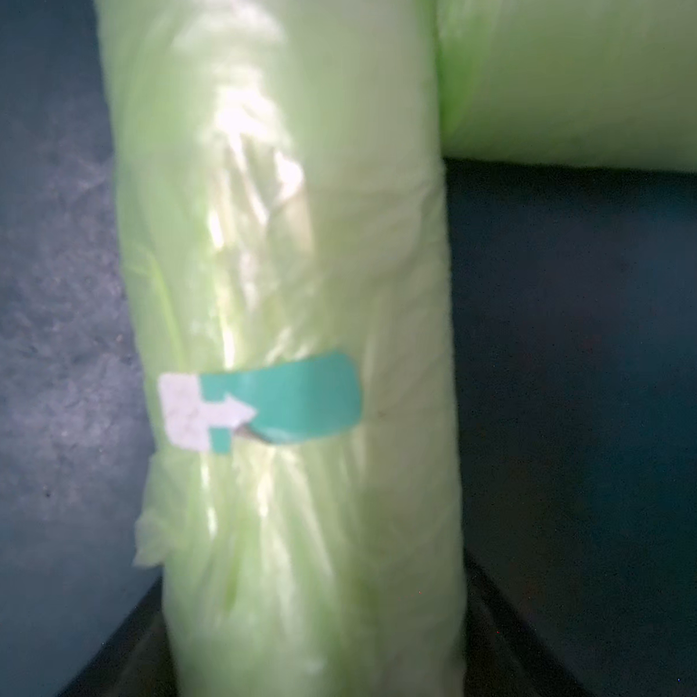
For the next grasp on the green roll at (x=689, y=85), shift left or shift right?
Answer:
Right.
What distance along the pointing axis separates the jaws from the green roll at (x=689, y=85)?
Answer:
About 0.6 inches.
